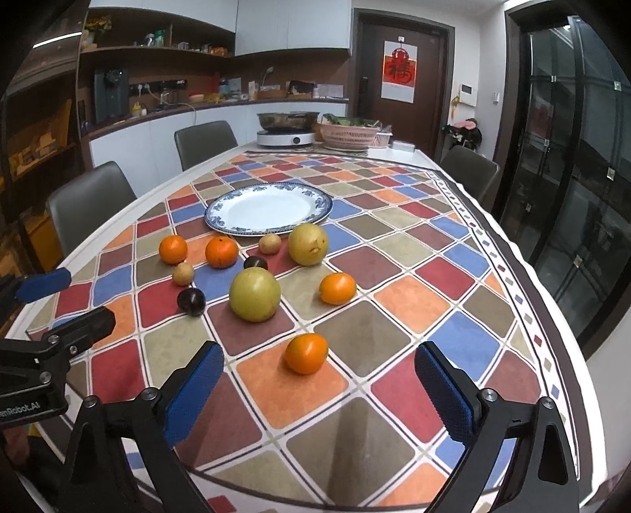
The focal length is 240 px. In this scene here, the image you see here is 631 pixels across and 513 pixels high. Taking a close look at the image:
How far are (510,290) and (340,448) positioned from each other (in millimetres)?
303

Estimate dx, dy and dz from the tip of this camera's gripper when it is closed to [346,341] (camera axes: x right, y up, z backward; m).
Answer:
(0.023, -0.024, -0.077)

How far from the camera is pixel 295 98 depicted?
5.508 feet

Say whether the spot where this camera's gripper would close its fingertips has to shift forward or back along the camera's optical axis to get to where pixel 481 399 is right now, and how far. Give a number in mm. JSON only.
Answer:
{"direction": "back", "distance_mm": 69}

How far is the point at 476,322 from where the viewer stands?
0.732ft

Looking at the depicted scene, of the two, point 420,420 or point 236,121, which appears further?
point 236,121

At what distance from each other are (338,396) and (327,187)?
0.438m

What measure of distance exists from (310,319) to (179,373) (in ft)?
0.508

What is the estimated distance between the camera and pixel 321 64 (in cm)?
161.8

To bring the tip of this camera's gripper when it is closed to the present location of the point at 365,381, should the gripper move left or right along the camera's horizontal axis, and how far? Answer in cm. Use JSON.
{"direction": "right", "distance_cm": 3.5}

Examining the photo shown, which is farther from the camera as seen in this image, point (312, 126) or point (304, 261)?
point (312, 126)

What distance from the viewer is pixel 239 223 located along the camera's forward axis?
1.177ft

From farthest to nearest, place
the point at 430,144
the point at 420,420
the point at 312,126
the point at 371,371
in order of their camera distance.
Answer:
1. the point at 430,144
2. the point at 312,126
3. the point at 371,371
4. the point at 420,420

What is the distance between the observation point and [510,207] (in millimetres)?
1456

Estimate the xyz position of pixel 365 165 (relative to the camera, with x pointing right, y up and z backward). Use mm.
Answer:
(142, 325, -684)

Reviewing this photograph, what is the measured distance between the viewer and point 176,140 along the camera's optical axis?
0.781 m

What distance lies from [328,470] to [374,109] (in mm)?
2599

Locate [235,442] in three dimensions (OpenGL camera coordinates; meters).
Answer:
(-0.058, -0.117, -0.131)

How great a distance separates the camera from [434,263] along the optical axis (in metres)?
0.305

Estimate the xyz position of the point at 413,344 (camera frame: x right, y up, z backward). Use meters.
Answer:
(0.085, -0.066, -0.204)

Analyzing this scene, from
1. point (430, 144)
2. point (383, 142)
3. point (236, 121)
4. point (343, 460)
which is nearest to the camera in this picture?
point (343, 460)

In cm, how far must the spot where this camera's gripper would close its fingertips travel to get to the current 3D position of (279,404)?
7.4

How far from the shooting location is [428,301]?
248mm

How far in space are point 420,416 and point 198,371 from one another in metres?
0.157

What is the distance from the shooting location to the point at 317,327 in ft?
0.713

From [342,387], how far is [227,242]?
0.201 meters

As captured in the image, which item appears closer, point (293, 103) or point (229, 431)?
point (229, 431)
